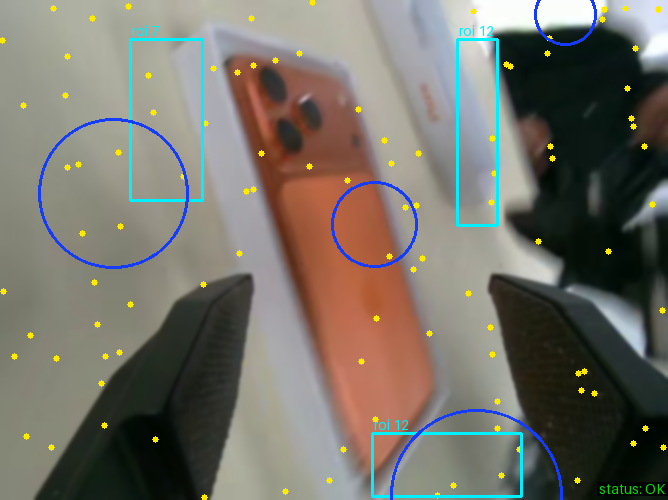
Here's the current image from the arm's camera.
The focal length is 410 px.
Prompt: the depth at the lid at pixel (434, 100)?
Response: 30.1 centimeters.

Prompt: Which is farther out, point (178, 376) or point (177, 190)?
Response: Point (177, 190).

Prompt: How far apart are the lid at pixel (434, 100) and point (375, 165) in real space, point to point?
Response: 13.1 centimeters.

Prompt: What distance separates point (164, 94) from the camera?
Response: 13.4 centimeters.

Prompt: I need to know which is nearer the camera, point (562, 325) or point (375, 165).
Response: Point (562, 325).

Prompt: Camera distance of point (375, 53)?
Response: 28.2 centimeters.

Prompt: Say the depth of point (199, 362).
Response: 6.6 centimeters.

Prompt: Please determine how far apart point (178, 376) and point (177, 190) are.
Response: 8.4 centimeters.

